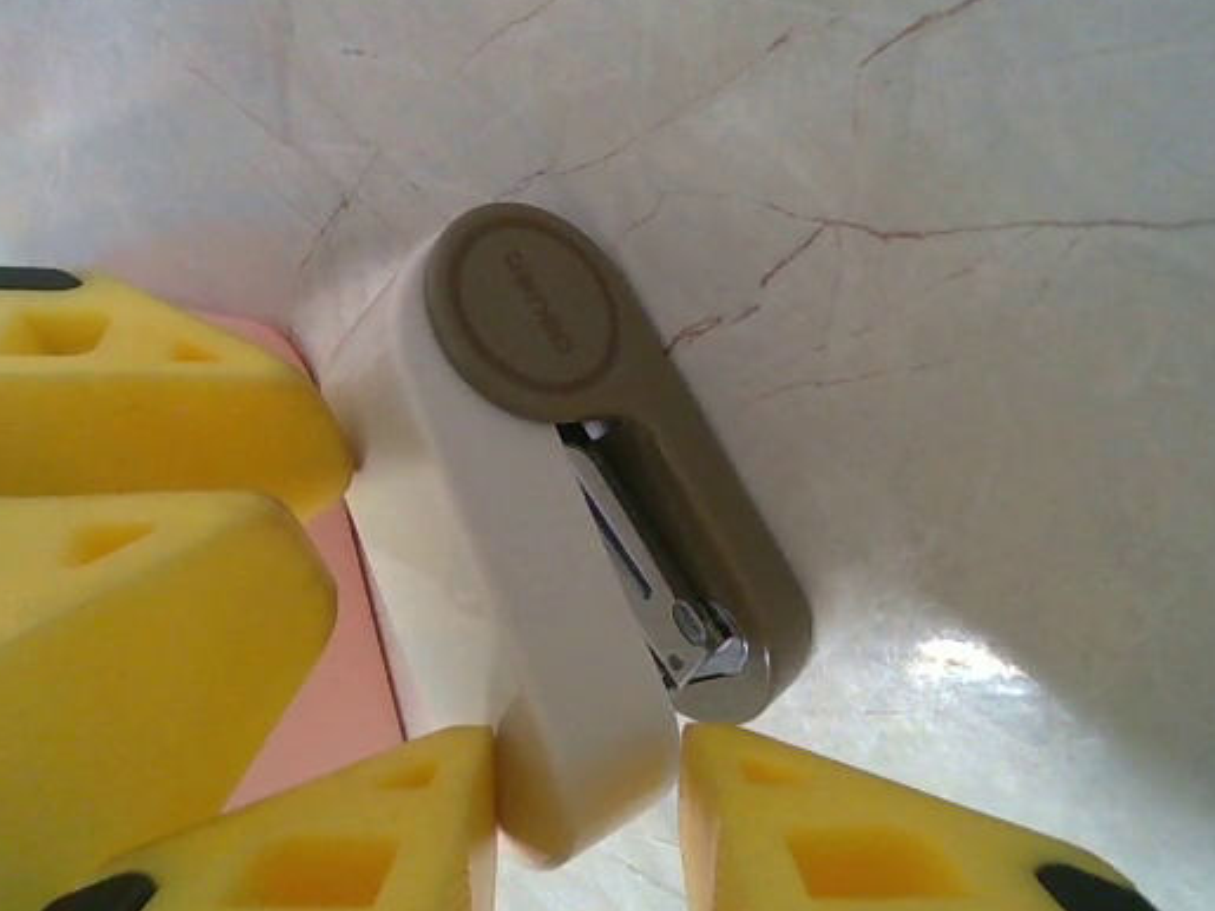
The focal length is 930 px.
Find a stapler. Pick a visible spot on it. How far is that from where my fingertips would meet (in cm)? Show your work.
Where the fingertips would meet: at (588, 773), depth ≈ 9.3 cm
Stapler: at (581, 579), depth ≈ 9.1 cm
Forward = object depth - fingertip depth = 9.1 - 9.3 = -0.2 cm
Right of the fingertips ≈ -0.1 cm
Down from the fingertips ≈ -2.0 cm
Straight-line distance = sqrt(forward^2 + right^2 + down^2) = sqrt((-0.2)^2 + (-0.1)^2 + (-2.0)^2) = 2.0 cm
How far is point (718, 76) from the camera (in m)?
0.09
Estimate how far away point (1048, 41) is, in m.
0.07
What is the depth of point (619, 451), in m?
0.10
